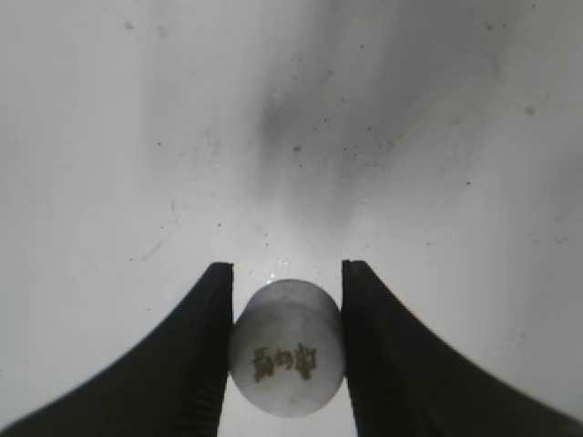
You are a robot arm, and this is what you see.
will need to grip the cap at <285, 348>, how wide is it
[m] 0.027 m
